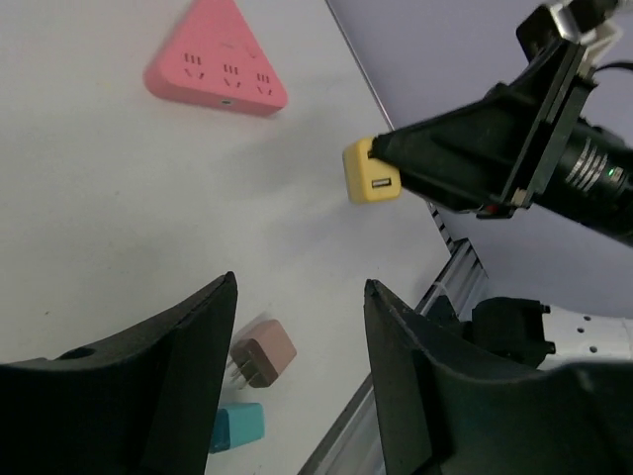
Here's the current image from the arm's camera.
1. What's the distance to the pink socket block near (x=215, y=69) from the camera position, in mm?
365 millimeters.
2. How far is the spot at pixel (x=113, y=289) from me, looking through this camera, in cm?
27.7 centimeters.
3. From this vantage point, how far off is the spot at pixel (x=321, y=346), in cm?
40.4 centimeters.
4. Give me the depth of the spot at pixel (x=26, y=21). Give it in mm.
288 millimeters.
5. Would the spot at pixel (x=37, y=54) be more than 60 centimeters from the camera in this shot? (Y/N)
N.
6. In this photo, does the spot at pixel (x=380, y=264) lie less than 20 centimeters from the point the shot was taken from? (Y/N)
N.
